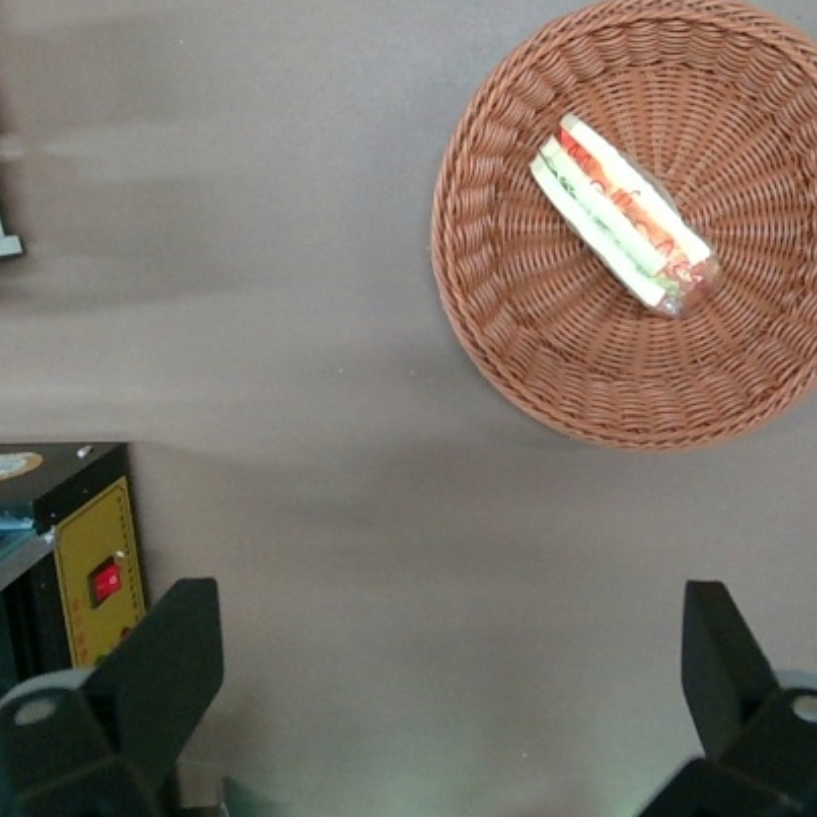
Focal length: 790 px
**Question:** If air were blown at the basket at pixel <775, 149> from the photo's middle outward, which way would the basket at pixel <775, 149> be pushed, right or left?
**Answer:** Right.

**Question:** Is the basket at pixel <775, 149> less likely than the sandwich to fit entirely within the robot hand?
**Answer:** Yes.

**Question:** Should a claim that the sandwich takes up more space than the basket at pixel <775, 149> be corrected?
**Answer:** Yes.

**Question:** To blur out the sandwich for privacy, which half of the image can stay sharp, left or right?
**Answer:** Left.

